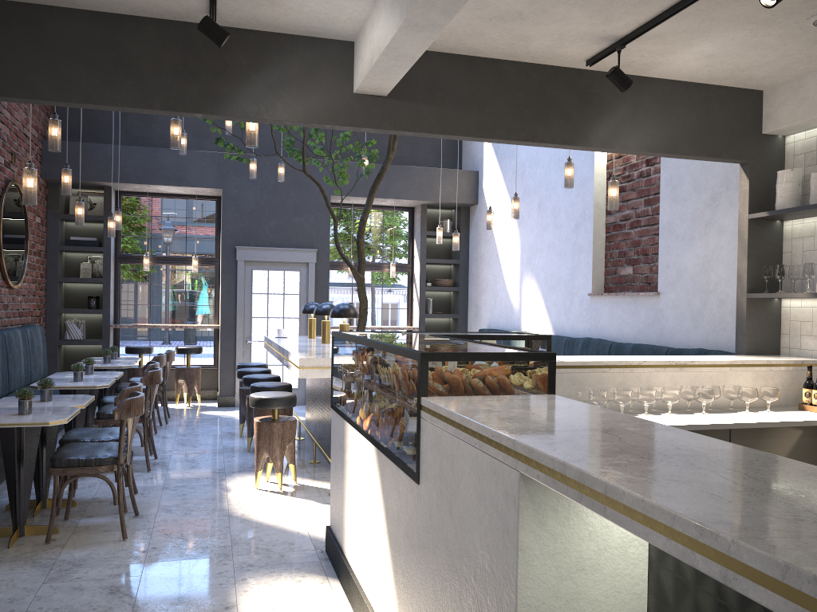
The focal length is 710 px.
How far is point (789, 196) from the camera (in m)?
4.706
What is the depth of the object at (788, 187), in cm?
473.4
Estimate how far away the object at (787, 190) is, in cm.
473.6
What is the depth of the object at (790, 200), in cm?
473.8
